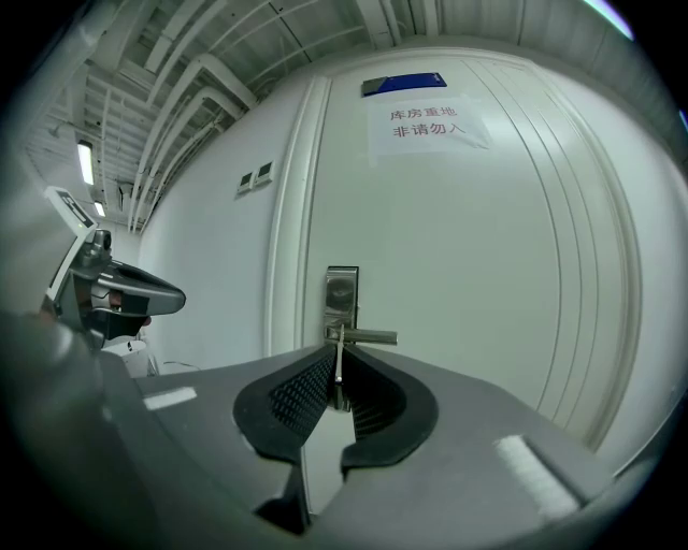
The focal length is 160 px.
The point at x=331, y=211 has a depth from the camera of 36 cm.
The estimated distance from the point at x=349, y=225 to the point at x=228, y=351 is 58 cm.
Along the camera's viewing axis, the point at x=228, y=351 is 47 cm out.
